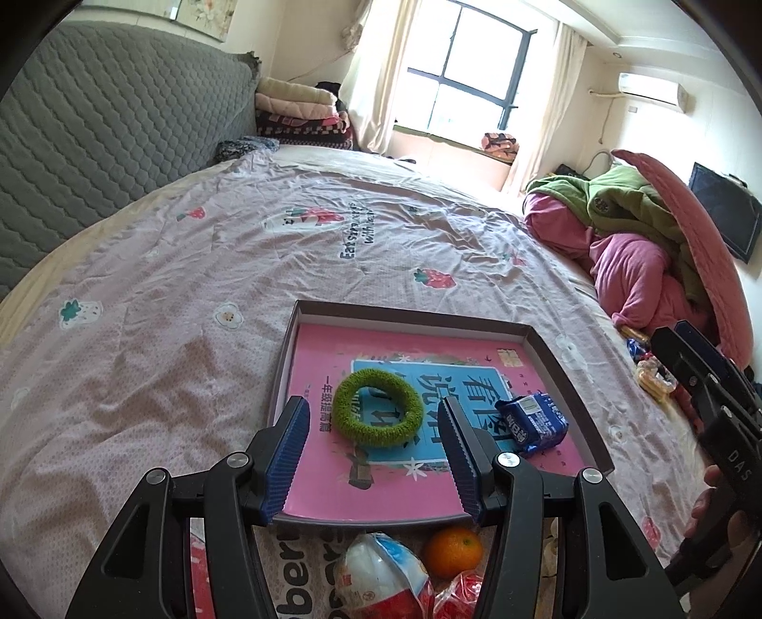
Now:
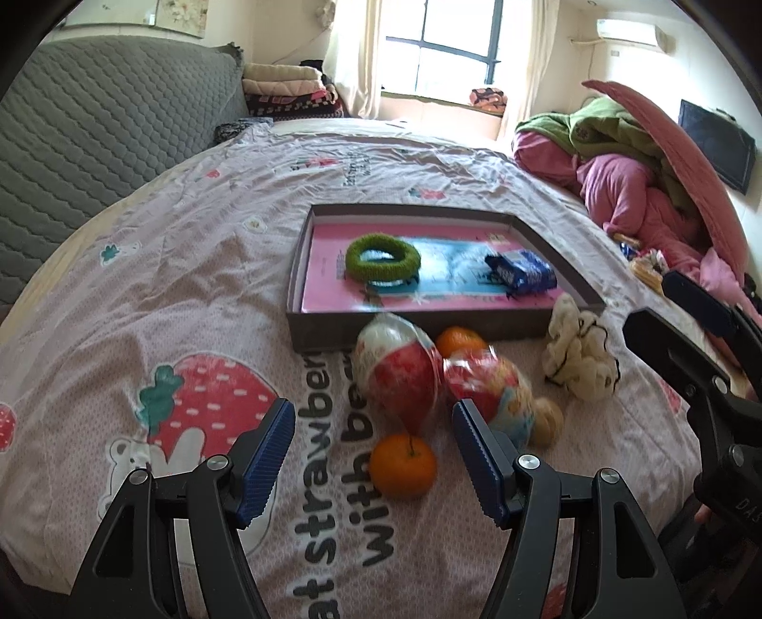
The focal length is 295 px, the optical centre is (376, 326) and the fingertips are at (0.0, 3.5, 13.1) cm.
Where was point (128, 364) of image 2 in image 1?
[88, 508]
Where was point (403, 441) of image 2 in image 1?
out of view
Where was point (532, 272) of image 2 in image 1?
[546, 432]
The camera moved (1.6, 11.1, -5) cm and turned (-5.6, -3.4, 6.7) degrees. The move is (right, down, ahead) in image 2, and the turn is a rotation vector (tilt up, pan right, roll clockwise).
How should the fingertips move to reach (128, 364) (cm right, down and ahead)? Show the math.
Match in image 1: (88, 508)
Lens distortion: too large to triangulate
Depth ≈ 17.2 cm
Right of the camera ≈ -19.8 cm
Down from the camera ≈ 3.1 cm
Offset = (right, down, depth) - fingertips = (-19.8, 3.1, 17.2) - (0.0, 3.5, 13.1) = (-19.8, -0.4, 4.1) cm
Between the fingers? no
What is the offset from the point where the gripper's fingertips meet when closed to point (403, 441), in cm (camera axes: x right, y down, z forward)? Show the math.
Match in image 1: out of view, so can't triangulate
Depth ≈ 15.2 cm
Right of the camera ≈ 1.5 cm
Down from the camera ≈ 6.3 cm
Offset = (right, down, depth) - fingertips = (1.5, 6.3, 15.2) - (0.0, 3.5, 13.1) = (1.5, 2.8, 2.1) cm
Between the fingers? no
